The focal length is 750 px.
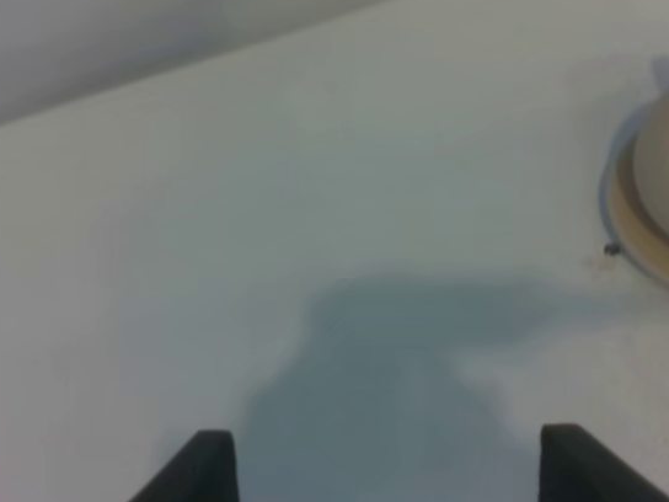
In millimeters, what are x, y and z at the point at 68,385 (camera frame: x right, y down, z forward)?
(-136, 69, 390)

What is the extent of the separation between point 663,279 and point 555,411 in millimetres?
80

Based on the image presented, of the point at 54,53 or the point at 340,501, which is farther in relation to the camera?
the point at 54,53

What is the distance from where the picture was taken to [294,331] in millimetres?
377

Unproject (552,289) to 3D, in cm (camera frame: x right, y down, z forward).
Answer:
(10.3, 1.8, 35.2)

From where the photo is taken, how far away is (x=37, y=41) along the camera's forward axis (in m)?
0.482

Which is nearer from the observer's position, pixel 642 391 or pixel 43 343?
pixel 642 391

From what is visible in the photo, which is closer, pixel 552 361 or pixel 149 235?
pixel 552 361

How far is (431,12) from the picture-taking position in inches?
18.60

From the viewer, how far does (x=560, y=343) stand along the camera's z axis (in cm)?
33.9

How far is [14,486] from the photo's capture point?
36.7 cm

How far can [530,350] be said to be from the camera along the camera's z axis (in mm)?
340

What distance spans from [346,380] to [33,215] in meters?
0.226

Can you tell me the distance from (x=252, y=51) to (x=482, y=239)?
20.9cm

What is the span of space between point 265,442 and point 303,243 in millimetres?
109

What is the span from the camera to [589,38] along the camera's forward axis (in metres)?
0.434

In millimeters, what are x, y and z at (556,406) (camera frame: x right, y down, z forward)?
(97, 68, 326)

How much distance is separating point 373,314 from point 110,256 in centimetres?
16.0

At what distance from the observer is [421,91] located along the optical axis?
0.443 metres

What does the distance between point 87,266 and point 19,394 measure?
0.077 m

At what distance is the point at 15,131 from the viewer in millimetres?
495
